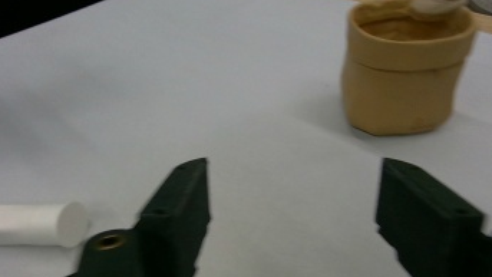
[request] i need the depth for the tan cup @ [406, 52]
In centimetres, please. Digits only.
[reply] 17.7
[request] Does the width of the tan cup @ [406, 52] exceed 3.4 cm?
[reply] yep
